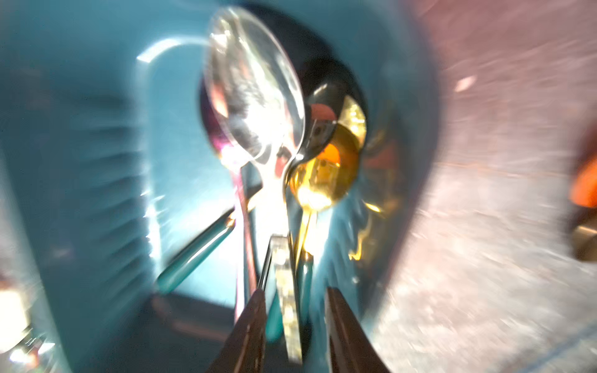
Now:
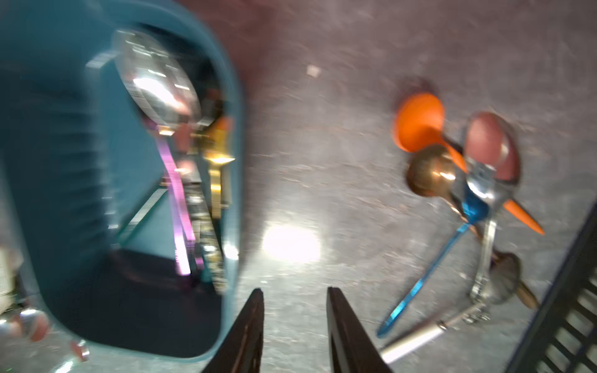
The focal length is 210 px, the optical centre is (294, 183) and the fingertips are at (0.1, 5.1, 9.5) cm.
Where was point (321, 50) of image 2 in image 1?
[485, 56]
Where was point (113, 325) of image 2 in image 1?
out of view
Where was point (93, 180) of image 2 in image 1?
[133, 212]
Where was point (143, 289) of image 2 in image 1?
[194, 343]
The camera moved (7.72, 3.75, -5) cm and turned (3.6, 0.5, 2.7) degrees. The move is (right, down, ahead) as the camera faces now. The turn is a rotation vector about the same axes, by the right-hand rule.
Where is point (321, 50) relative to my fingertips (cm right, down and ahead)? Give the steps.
In image 1: (485, 56)
Lens distortion: small
With the camera's turn undone = (485, 56) rotated by (-3.6, -0.5, -2.7) degrees = (469, 66)
Parallax in x = 469 − 321 = 148 px
Pixels from centre = 469 − 294 = 175 px
Depth = (focal length × move right − pixels from centre × move ahead) / parallax = (210 × 7.72 − 175 × (-5)) / 148 = (1621.2 − (-875)) / 148 = 2496.2 / 148 = 16.9 cm
Right of the camera ≈ 2.1 cm
Down from the camera ≈ -10.0 cm
Offset = (right, down, depth) − fingertips = (2.1, -10.0, 16.9) − (0.1, 5.1, 9.5) = (2.0, -15.1, 7.4) cm
Between the fingers? no
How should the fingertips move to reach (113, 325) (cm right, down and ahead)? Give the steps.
In image 1: out of view, so can't triangulate
Depth by eye ≈ 19.0 cm
Right of the camera ≈ -16.5 cm
Down from the camera ≈ 12.1 cm
Offset = (right, down, depth) − fingertips = (-16.5, 12.1, 19.0) − (0.1, 5.1, 9.5) = (-16.6, 7.0, 9.5) cm
Between the fingers? no
